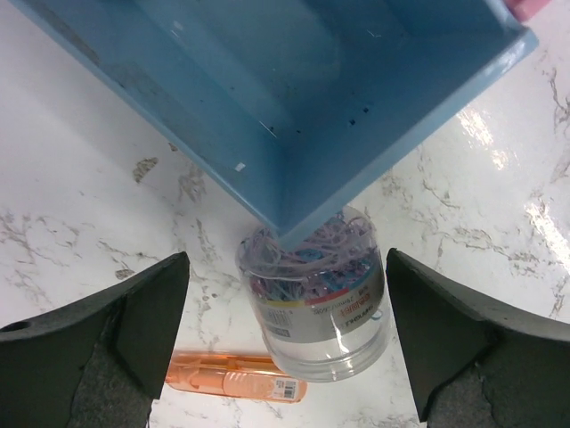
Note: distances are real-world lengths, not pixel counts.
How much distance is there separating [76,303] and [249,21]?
11.6cm

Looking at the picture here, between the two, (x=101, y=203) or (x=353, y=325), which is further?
(x=101, y=203)

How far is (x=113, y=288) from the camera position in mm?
104

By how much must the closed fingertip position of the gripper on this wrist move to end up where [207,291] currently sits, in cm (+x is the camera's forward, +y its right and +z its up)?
(4.3, -4.4, -2.3)

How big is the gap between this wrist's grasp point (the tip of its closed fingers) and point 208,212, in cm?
4.9

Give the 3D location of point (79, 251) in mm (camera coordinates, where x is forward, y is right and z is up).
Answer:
(181, -110, -19)

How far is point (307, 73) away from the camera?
0.14 m

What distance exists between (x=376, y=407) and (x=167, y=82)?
9.10 inches

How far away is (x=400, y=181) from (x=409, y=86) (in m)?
0.07

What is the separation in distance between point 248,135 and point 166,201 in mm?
64

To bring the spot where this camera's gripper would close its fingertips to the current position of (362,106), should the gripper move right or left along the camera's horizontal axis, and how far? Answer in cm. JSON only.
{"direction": "right", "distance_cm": 2.7}

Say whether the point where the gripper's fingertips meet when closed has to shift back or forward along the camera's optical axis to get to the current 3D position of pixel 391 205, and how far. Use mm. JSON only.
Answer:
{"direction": "forward", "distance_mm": 22}

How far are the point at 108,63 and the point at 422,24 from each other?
9.3 centimetres

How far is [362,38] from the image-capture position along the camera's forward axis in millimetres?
137

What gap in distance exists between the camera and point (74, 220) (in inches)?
6.85

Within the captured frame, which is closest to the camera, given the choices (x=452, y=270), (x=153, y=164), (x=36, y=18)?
(x=36, y=18)

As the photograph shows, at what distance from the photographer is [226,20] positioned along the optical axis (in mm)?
135

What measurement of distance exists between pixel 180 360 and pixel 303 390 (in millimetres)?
75

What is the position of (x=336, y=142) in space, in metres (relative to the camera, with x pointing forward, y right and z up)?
(0.116, 0.015, 0.024)

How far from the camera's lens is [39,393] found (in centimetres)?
6.3

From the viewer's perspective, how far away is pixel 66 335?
69 millimetres

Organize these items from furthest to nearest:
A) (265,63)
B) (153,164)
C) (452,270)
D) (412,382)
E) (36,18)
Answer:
(452,270), (153,164), (265,63), (412,382), (36,18)

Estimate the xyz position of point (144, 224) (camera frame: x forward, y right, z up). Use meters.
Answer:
(0.175, -0.073, -0.005)

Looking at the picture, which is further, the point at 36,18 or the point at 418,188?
the point at 418,188

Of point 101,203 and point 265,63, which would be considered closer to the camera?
point 265,63

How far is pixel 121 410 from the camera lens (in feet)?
0.30

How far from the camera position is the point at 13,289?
0.19m
